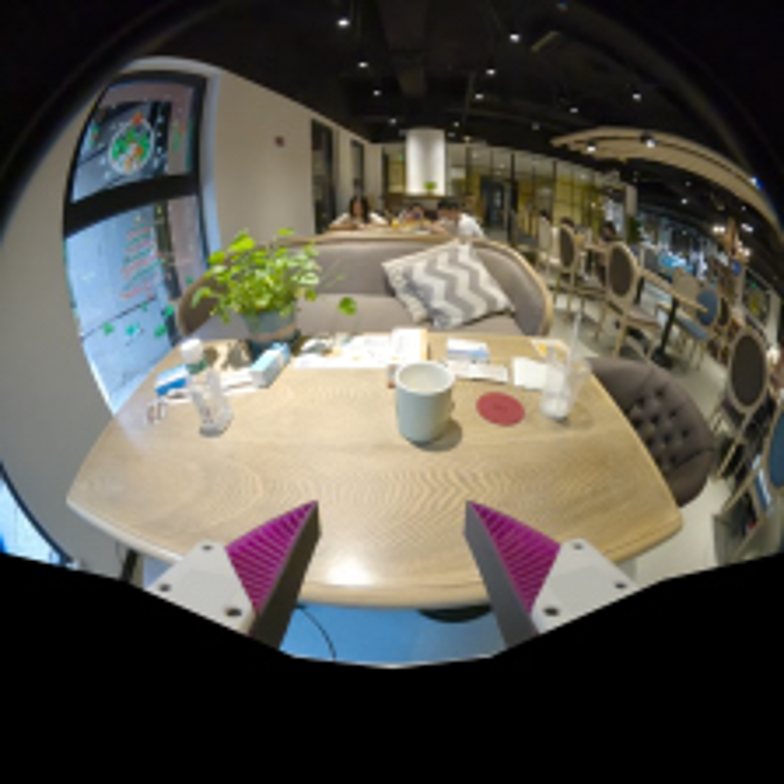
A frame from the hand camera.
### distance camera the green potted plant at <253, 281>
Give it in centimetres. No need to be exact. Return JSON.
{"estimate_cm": 58}

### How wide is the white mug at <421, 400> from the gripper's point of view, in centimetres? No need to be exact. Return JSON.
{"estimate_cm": 7}

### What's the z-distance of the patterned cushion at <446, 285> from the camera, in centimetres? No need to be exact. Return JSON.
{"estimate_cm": 130}

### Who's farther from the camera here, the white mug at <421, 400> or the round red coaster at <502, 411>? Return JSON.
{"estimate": "round red coaster"}

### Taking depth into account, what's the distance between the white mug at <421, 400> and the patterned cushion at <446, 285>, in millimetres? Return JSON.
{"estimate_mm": 1031}

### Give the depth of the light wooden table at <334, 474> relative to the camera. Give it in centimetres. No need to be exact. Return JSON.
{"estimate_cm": 41}

